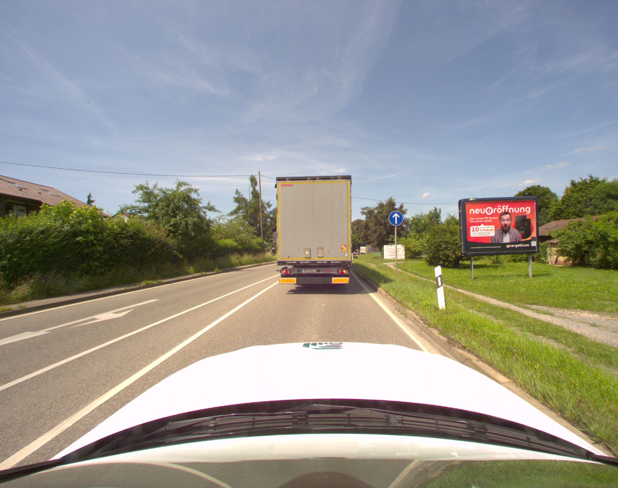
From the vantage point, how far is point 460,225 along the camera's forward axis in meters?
12.3

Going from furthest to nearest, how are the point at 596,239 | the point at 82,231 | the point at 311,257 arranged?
the point at 596,239 > the point at 82,231 > the point at 311,257

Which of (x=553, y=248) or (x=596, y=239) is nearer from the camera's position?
(x=596, y=239)

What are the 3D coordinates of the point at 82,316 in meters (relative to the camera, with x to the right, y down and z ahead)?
(-5.41, 1.71, 6.13)

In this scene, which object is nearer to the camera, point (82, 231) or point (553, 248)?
point (82, 231)

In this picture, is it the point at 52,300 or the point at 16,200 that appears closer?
the point at 52,300

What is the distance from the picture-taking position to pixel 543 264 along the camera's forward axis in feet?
56.8

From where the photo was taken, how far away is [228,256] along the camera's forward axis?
22196 mm

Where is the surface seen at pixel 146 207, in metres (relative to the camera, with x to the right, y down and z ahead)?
(-10.85, -2.38, 17.08)

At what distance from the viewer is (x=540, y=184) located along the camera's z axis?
4536 centimetres

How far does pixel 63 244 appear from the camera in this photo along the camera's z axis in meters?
9.23

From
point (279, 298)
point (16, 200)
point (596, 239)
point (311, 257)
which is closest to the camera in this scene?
point (279, 298)

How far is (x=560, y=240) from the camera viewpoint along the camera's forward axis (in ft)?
49.3

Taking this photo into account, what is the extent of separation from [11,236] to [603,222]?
2586 cm

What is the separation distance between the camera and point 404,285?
8.04 m

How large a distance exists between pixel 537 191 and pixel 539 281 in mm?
49918

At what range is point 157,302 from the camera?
298 inches

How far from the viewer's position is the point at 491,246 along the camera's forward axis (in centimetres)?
1197

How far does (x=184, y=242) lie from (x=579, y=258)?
2747cm

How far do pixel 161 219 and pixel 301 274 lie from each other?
1224 cm

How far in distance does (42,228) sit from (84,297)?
2920 mm

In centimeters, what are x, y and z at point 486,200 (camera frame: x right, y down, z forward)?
(881, -214, 1195)

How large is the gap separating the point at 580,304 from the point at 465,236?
535 centimetres
